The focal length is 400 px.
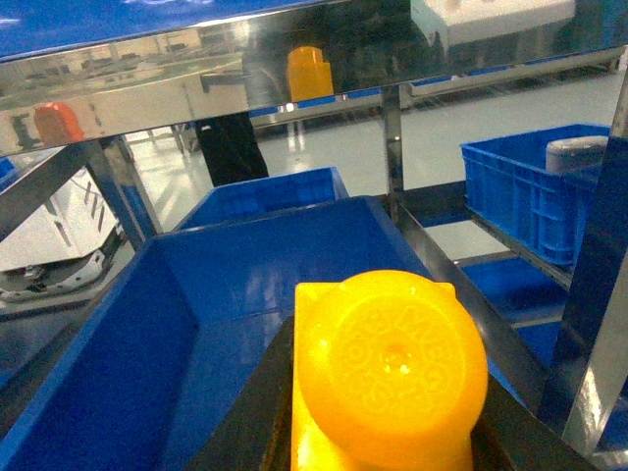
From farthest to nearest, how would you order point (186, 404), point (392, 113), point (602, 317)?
point (392, 113)
point (186, 404)
point (602, 317)

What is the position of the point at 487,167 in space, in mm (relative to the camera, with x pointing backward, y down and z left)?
(-856, -167, -361)

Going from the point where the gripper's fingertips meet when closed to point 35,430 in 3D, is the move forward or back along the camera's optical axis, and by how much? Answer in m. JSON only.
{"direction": "forward", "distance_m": 0.202}

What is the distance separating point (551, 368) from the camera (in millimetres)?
340

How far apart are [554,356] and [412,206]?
0.724m

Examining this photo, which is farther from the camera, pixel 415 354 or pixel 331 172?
pixel 331 172

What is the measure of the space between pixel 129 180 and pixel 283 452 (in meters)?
0.955

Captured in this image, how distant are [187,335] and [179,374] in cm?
7.3

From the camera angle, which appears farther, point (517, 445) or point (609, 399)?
point (609, 399)

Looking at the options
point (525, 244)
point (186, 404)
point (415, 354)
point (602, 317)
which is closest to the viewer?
point (415, 354)

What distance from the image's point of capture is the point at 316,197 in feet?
3.290

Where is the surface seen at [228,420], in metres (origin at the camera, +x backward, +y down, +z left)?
(-0.066, 0.030, 0.015)

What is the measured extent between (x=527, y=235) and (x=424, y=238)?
18.9 centimetres

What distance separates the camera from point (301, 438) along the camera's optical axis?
70 mm

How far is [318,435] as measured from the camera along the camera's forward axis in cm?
7.2

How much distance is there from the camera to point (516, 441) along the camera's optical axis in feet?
0.206

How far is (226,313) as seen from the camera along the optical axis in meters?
0.654

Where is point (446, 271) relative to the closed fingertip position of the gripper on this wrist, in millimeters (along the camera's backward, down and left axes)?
(-553, 22, -199)

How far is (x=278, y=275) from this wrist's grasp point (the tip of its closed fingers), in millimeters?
545

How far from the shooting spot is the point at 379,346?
62 mm

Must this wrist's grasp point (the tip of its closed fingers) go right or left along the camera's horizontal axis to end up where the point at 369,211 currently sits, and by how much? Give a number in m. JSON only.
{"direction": "right", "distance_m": 0.060}

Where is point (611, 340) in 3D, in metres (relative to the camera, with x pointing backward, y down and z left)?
(-0.281, 0.069, -0.209)

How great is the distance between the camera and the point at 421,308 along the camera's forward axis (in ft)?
0.209

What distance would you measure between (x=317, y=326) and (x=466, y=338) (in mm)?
24

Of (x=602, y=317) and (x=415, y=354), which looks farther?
(x=602, y=317)

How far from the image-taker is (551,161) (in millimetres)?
848

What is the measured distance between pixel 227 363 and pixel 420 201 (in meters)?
0.661
